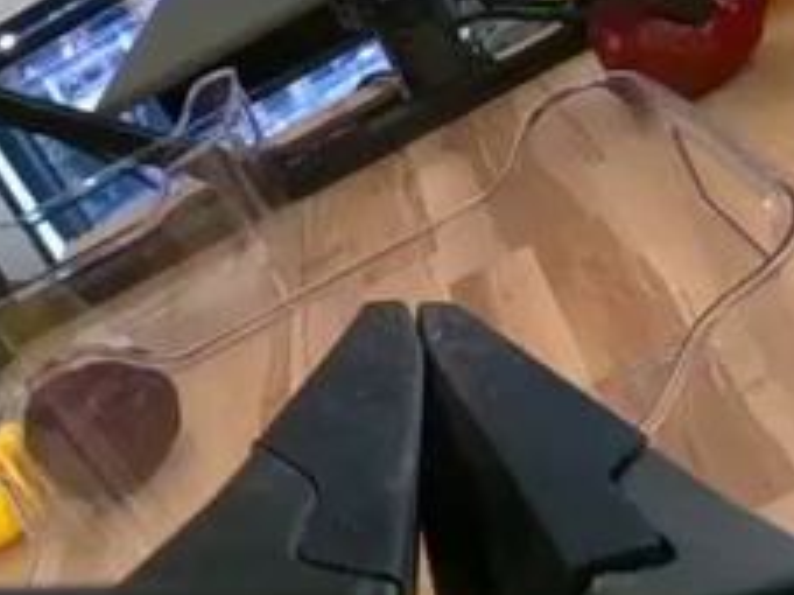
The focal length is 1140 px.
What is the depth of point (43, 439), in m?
0.531
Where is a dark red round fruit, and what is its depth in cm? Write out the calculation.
Position in the image: (103, 418)
Endpoints: (26, 428), (176, 428)
Size in the image = 176 - 26 = 150 px
True size ≈ 7.1 cm
Distance from the camera = focal length * true size / size in the image = 1140 * 7.1 / 150 = 54.0 cm
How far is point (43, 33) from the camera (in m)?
3.409
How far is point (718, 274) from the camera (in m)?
0.436
